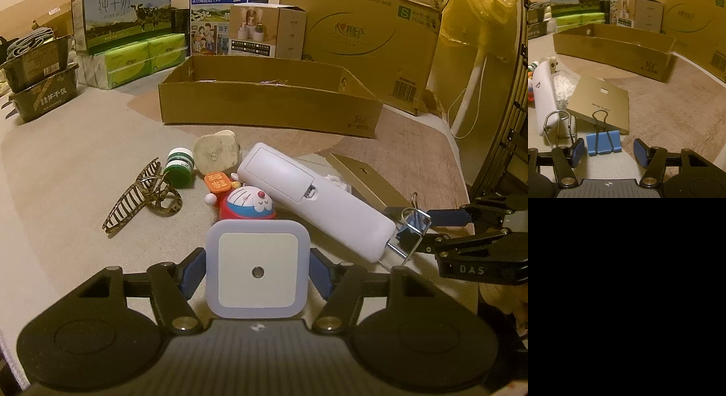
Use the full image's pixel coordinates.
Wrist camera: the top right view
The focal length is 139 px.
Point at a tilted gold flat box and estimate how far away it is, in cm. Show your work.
Location: (601, 100)
Endpoints: (573, 92), (629, 115)
Size in pixels = √((629 - 573)² + (115 - 92)²) = 61 px
Actual size ≈ 8.7 cm
Depth = focal length · actual size / size in pixels = 139 · 8.7 / 61 = 19.8 cm
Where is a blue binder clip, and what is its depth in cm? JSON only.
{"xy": [603, 143], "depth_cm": 16.1}
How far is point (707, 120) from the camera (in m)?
0.203
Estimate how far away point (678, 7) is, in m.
0.348
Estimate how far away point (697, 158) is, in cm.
7.2
